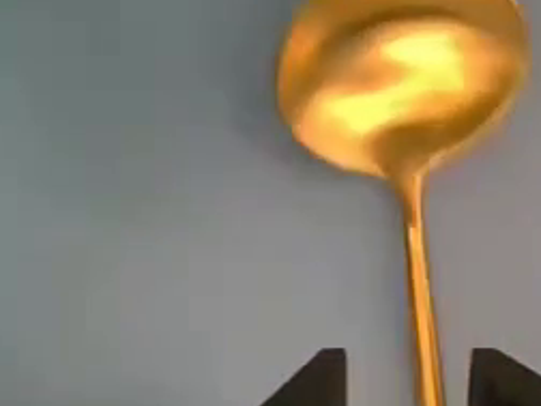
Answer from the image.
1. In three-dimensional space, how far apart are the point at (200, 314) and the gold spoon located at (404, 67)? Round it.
approx. 8 cm
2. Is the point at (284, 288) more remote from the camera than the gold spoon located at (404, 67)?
yes
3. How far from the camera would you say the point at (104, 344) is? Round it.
approx. 19 cm
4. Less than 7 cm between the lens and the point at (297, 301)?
no
